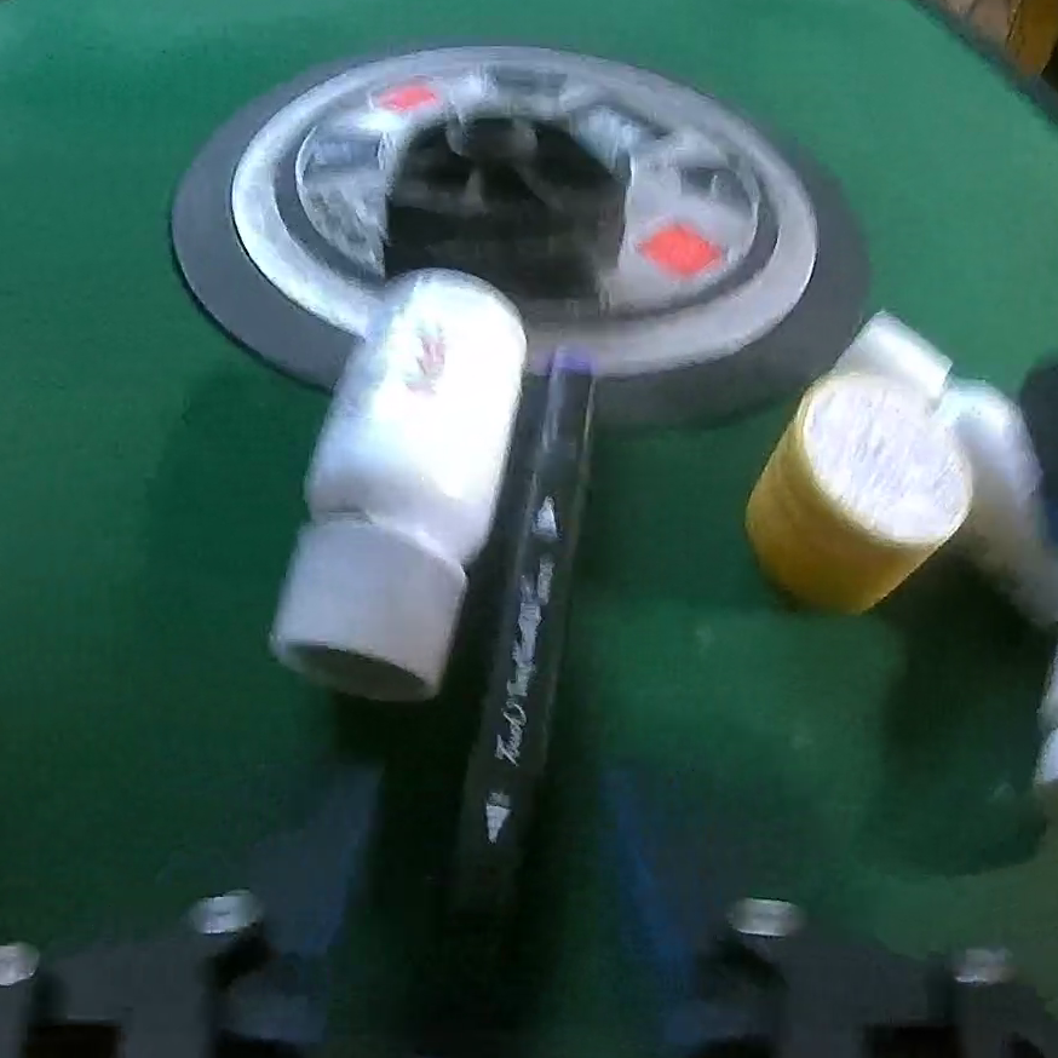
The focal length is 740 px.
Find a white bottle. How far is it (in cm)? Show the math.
Pixel: (410, 458)
Edges: (312, 457), (494, 509)
Apparent size = sqrt((494 - 312)^2 + (509 - 457)^2) = 189 px
Physical size: about 3.3 cm
Depth = focal length * physical size / apparent size = 740 * 3.3 / 189 = 12.9 cm
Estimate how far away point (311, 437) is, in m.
0.164
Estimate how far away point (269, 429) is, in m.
0.164
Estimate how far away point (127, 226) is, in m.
0.201
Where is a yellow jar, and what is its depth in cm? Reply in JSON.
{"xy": [861, 490], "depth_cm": 12.5}
